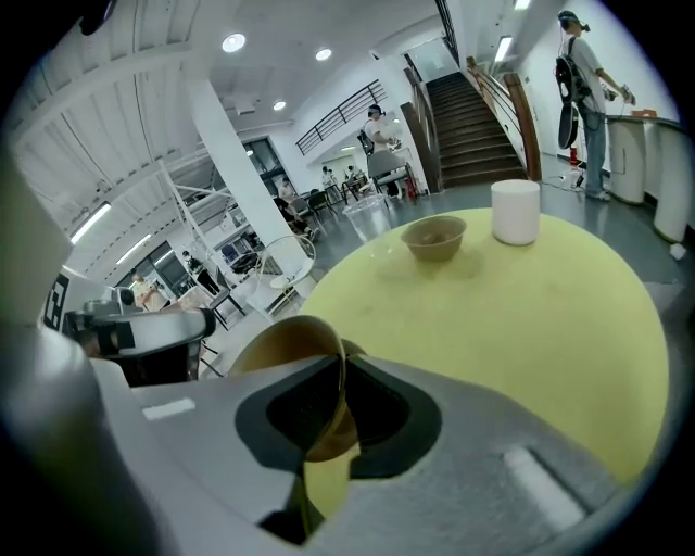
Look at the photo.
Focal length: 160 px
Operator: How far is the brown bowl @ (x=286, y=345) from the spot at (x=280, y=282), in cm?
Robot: 119.5 centimetres
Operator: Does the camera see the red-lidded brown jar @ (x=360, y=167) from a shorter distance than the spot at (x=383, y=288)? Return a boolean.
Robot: no red-lidded brown jar in view
